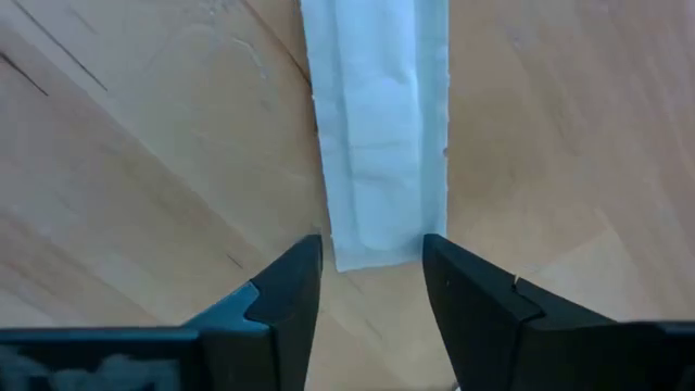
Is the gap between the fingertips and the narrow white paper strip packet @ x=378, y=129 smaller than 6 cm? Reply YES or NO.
YES
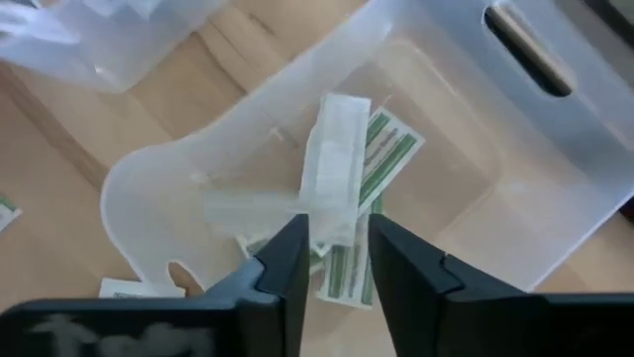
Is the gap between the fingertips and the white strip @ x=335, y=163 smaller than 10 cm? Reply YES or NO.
YES
